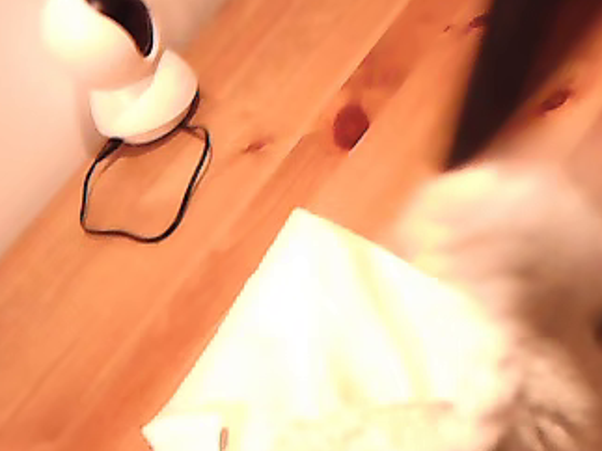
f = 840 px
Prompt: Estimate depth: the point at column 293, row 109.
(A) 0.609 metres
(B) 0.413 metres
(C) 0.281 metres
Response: A

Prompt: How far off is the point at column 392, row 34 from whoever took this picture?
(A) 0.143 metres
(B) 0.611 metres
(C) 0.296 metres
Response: B

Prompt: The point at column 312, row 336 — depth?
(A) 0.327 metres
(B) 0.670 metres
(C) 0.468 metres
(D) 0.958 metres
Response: C

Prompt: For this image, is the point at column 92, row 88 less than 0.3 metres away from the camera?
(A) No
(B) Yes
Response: A

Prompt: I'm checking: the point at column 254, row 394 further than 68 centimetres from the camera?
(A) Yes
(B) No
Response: B

